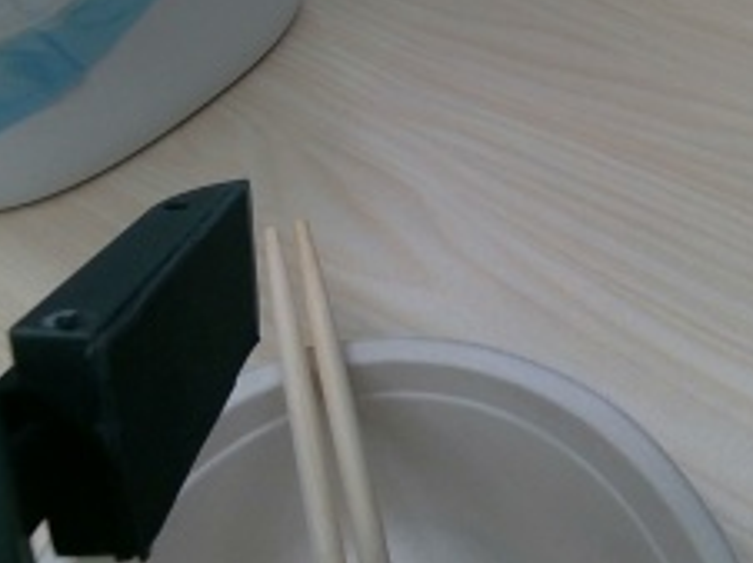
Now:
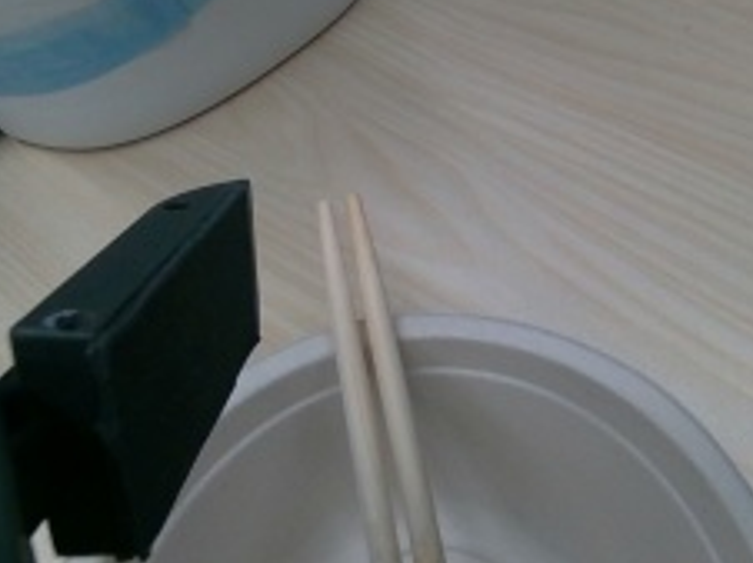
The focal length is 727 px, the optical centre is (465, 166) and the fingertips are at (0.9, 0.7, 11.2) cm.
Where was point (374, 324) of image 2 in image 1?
[322, 351]
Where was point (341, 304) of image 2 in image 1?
[288, 332]
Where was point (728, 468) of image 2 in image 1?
[679, 479]
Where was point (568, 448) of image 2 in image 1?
[521, 465]
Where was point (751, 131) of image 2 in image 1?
[703, 140]
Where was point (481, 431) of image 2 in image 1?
[433, 453]
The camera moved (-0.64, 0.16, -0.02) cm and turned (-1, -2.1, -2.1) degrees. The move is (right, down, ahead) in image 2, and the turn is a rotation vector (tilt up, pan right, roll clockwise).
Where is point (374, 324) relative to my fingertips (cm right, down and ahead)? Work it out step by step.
Match in image 1: (322, 351)
Lens distortion: small
Without the rotation = (322, 351) rotated by (1, 2.1, 2.1) degrees = (344, 332)
Shift in x = 344 − 374 = -30 px
Pixels from centre = 344 − 465 = -121 px
Depth = (focal length × move right − pixels from centre × move ahead) / shift = (727 × (-0.64) − (-121) × (-0.02)) / (-30) = (-465.28 − 2.42) / (-30) = -467.7 / (-30) = 15.6 cm
Right of the camera = (x − centre x) × depth / focal length = (374 − 465) × 15.6 / 727 = -2.0 cm
Down from the camera = (y − centre y) × depth / focal length = (324 − 166) × 15.6 / 727 = 3.4 cm
Offset = (right, down, depth) − fingertips = (-2.0, 3.4, 15.6) − (0.9, 0.7, 11.2) = (-2.9, 2.7, 4.4) cm
Would closing now pinch that exact spot? no
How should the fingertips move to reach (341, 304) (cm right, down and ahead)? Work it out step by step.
Match in image 1: (288, 332)
Lens distortion: small
Without the rotation = (288, 332) rotated by (1, 2.1, 2.1) degrees = (311, 311)
Shift in x = 311 − 341 = -30 px
Pixels from centre = 311 − 465 = -154 px
Depth = (focal length × move right − pixels from centre × move ahead) / shift = (727 × (-0.64) − (-154) × (-0.02)) / (-30) = (-465.28 − 3.08) / (-30) = -468.36 / (-30) = 15.6 cm
Right of the camera = (x − centre x) × depth / focal length = (341 − 465) × 15.6 / 727 = -2.7 cm
Down from the camera = (y − centre y) × depth / focal length = (304 − 166) × 15.6 / 727 = 3.0 cm
Offset = (right, down, depth) − fingertips = (-2.7, 3.0, 15.6) − (0.9, 0.7, 11.2) = (-3.6, 2.3, 4.4) cm
Would closing now pinch that exact spot? no
